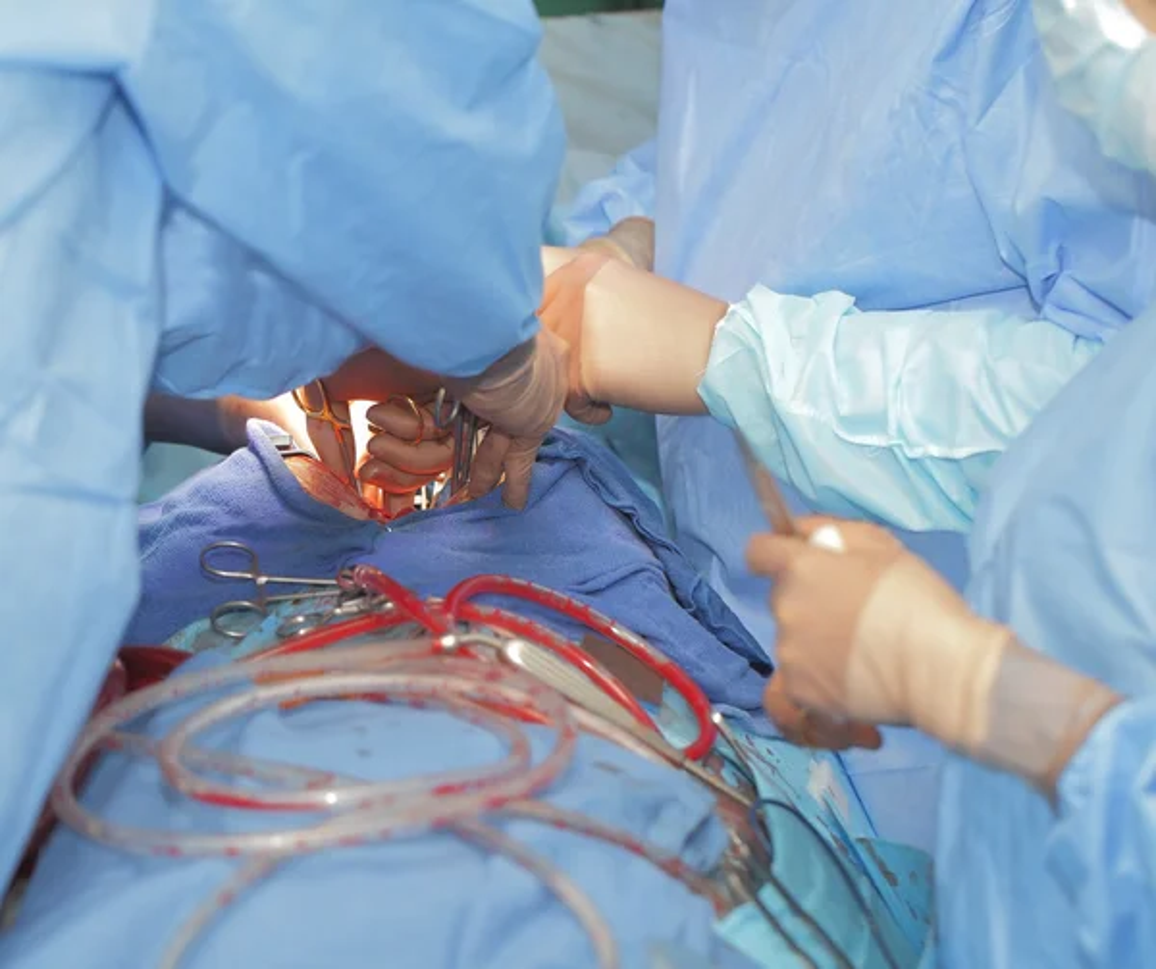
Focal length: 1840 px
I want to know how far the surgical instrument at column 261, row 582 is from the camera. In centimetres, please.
114.4cm
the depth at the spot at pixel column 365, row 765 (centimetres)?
89.6cm
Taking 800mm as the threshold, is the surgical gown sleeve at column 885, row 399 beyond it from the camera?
yep
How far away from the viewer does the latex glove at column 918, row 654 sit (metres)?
0.904m
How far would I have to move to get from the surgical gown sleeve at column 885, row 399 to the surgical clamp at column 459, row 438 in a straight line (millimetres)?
277mm
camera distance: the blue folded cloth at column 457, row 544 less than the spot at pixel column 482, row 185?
nope
